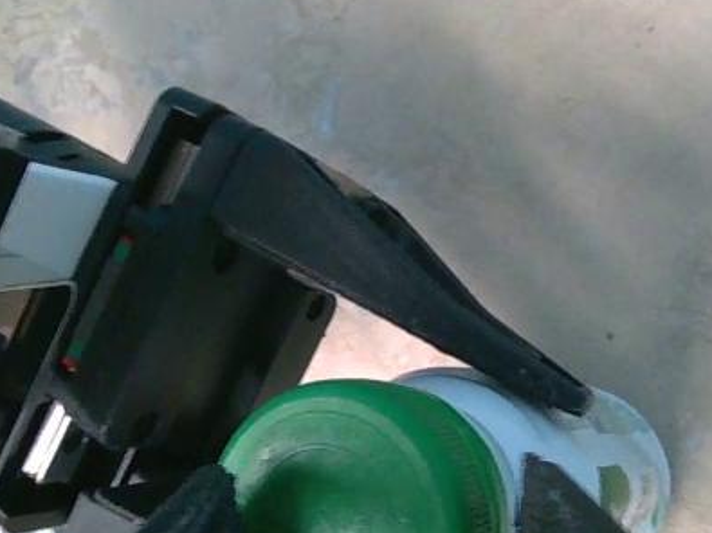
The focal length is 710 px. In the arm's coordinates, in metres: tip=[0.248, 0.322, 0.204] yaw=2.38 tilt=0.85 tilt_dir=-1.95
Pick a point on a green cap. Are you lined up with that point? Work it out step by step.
Green cap: pixel (372, 490)
Spot straight below the gripper: (380, 500)
Error right in the image ≈ -0.001 m
Error up in the image ≈ 0.001 m
Image right, in the arm's axes = (cos(yaw), sin(yaw)) = (cos(2.38), sin(2.38)) = (-0.724, 0.690)
Image up, in the arm's axes = (-sin(yaw), cos(yaw)) = (-0.690, -0.724)
Move = error right × image right + error up × image up = -0.001 × (-0.724, 0.690) + 0.001 × (-0.690, -0.724) = (0.000, -0.001) m
Target = tip + move = (0.248, 0.322) + (0.000, -0.001) = (0.248, 0.321) m
Length of the move = √(0.000² + (-0.001)²) = 0.001 m
Lined up (within 0.02 m)? 0.001 < 0.02, so yes
